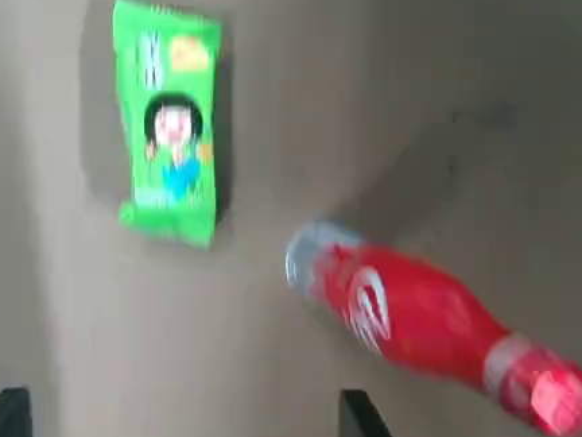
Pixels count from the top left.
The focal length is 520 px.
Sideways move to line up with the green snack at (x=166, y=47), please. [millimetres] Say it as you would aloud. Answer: Left by nineteen millimetres.
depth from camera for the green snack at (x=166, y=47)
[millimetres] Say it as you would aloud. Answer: Two hundred eighty millimetres.
